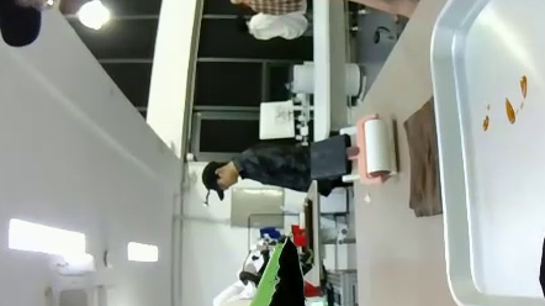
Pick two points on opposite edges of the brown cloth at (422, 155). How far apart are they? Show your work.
Actual size: about 16.2 cm
Edges: (419, 110), (426, 215)
Apparent size = sqrt((426 - 419)^2 + (215 - 110)^2) = 105 px
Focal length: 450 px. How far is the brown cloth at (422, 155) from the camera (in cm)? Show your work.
Distance = focal length * actual size / apparent size = 450 * 16.2 / 105 = 69.4 cm
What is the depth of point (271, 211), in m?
5.247
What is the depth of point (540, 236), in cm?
35.1
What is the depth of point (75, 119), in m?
2.858
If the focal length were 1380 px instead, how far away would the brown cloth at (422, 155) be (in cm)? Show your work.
Distance = focal length * actual size / apparent size = 1380 * 16.2 / 105 = 212.9 cm
